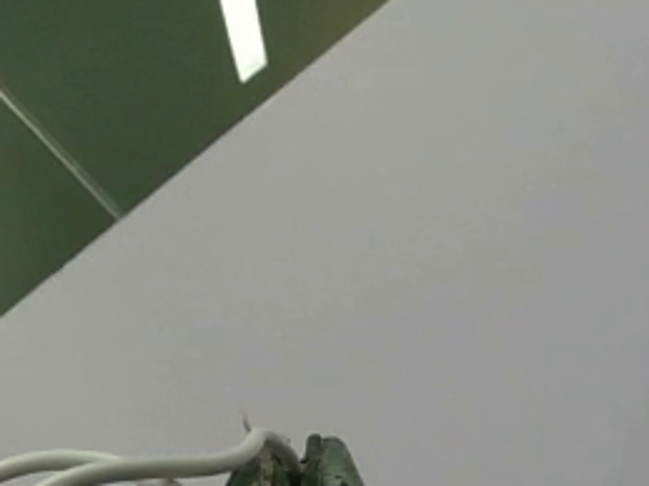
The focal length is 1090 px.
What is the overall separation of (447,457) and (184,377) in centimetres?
15.7

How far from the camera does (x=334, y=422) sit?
0.607 m

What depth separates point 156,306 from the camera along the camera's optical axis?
0.637m

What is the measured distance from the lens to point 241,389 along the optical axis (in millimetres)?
616

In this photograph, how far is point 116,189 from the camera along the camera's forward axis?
771 millimetres

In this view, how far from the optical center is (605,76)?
0.681 metres

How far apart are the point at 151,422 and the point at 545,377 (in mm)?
224

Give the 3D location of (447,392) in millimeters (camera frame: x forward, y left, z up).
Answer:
(610, -69, -85)

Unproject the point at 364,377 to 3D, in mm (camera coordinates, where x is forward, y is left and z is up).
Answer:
(615, -22, -77)

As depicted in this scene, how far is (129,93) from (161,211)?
172mm

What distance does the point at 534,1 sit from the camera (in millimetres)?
706

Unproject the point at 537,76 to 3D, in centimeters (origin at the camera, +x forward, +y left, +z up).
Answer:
(68.4, -13.1, 10.2)

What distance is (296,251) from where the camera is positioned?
64.7cm

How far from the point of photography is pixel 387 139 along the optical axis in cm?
67.3

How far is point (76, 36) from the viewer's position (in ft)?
2.715
